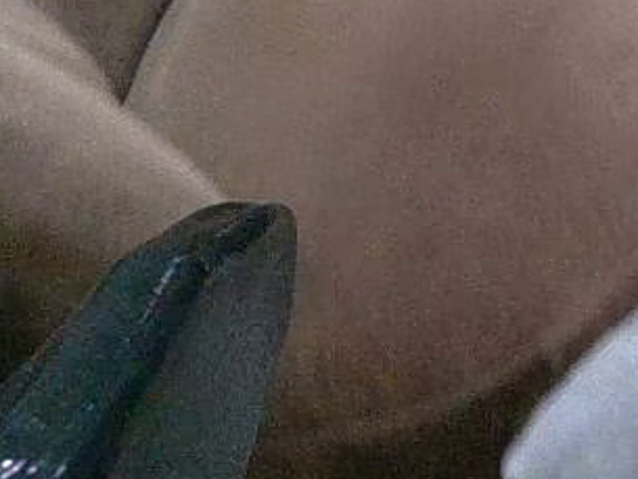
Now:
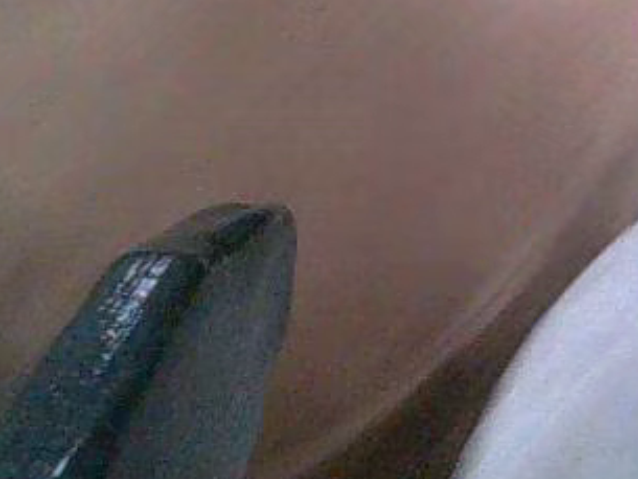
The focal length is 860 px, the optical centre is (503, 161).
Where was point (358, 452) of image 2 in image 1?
[464, 406]
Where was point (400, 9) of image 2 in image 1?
[534, 111]
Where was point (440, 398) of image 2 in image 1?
[521, 382]
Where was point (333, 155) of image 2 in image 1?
[474, 213]
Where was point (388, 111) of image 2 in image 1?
[514, 187]
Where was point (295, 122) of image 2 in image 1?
[453, 185]
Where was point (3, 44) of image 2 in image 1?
[269, 88]
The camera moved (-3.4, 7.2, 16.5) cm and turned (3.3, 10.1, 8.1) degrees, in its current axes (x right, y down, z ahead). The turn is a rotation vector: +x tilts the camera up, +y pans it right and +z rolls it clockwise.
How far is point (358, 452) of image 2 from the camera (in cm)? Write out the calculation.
In image 1: (464, 406)
Lens distortion: small
With the camera's turn undone = (464, 406) rotated by (-3.3, -10.1, -8.1) degrees = (348, 480)
Parallax in y = 480 − 452 = 28 px
Pixels from centre = 480 − 161 = 319 px
Depth = (focal length × move down − pixels from centre × move ahead) ÷ parallax = (860 × 7.2 − 319 × 16.5) ÷ 28 = (6192 − 5263.5) ÷ 28 = 928.5 ÷ 28 = 33.2 cm
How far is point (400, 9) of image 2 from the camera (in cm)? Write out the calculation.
In image 1: (534, 111)
Lens distortion: small
With the camera's turn undone = (534, 111) rotated by (-3.3, -10.1, -8.1) degrees = (378, 167)
Parallax in y = 167 − 9 = 158 px
Pixels from centre = 167 − 161 = 6 px
Depth = (focal length × move down − pixels from centre × move ahead) ÷ parallax = (860 × 7.2 − 6 × 16.5) ÷ 158 = (6192 − 99) ÷ 158 = 6093 ÷ 158 = 38.6 cm
